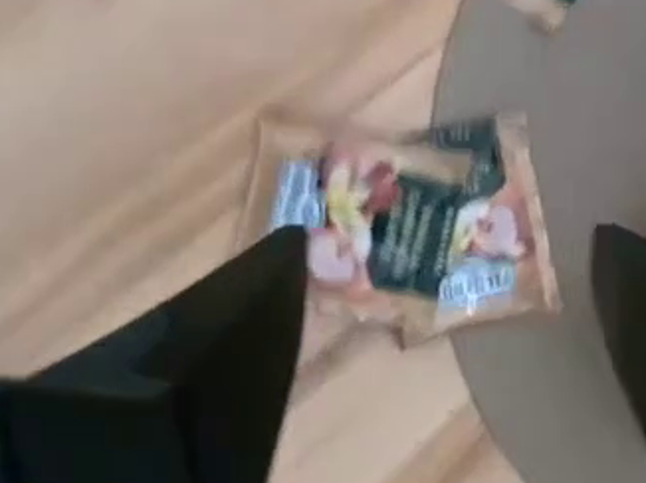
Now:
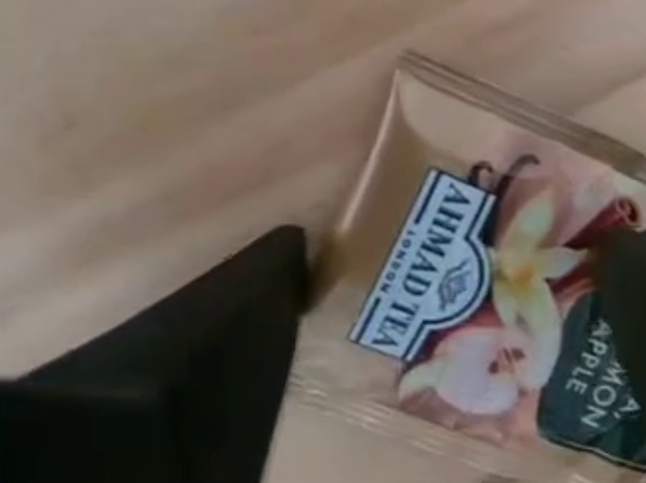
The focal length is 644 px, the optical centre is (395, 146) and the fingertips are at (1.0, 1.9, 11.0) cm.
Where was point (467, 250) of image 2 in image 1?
[310, 196]
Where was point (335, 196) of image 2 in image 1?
[244, 182]
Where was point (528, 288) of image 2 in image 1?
[347, 211]
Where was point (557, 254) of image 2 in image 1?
[358, 191]
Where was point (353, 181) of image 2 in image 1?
[251, 173]
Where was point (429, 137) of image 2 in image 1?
[283, 146]
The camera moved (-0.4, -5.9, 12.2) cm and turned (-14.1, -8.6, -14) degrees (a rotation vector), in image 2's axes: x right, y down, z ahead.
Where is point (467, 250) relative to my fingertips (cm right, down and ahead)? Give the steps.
In image 1: (310, 196)
Lens distortion: small
Corrected for the turn = (310, 196) rotated by (14.1, 8.6, 14) degrees = (416, 27)
Parallax in y = 27 - 250 = -223 px
Pixels from centre = 27 - 146 = -119 px
Depth = (focal length * move down - pixels from centre * move ahead) / parallax = (644 * (-5.9) - (-119) * 12.2) / (-223) = (-3799.6 - (-1451.8)) / (-223) = -2347.8 / (-223) = 10.5 cm
Right of the camera = (x - centre x) * depth / focal length = (467 - 395) * 10.5 / 644 = 1.2 cm
Down from the camera = (y - centre y) * depth / focal length = (250 - 146) * 10.5 / 644 = 1.7 cm
From the fingertips = (right, down, depth) - fingertips = (1.2, 1.7, 10.5) - (1.0, 1.9, 11.0) = (0.2, -0.2, -0.5) cm
Would closing now pinch that exact spot? yes
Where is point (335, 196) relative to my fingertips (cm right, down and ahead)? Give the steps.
In image 1: (244, 182)
Lens distortion: small
Corrected for the turn = (244, 182) rotated by (14.1, 8.6, 14) degrees = (356, -2)
Parallax in y = -2 - 196 = -198 px
Pixels from centre = -2 - 146 = -148 px
Depth = (focal length * move down - pixels from centre * move ahead) / parallax = (644 * (-5.9) - (-148) * 12.2) / (-198) = (-3799.6 - (-1805.6)) / (-198) = -1994 / (-198) = 10.1 cm
Right of the camera = (x - centre x) * depth / focal length = (335 - 395) * 10.1 / 644 = -0.9 cm
Down from the camera = (y - centre y) * depth / focal length = (196 - 146) * 10.1 / 644 = 0.8 cm
From the fingertips = (right, down, depth) - fingertips = (-0.9, 0.8, 10.1) - (1.0, 1.9, 11.0) = (-1.9, -1.1, -0.9) cm
Would closing now pinch that exact spot? maybe
